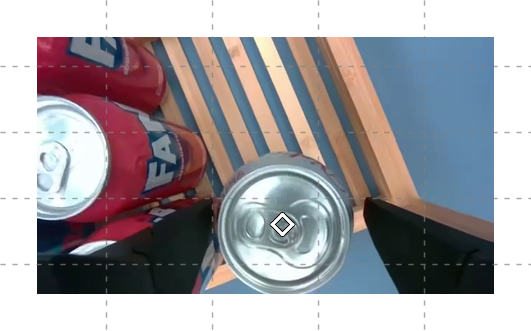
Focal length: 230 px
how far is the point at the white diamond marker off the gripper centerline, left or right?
Left: 0.004 meters.
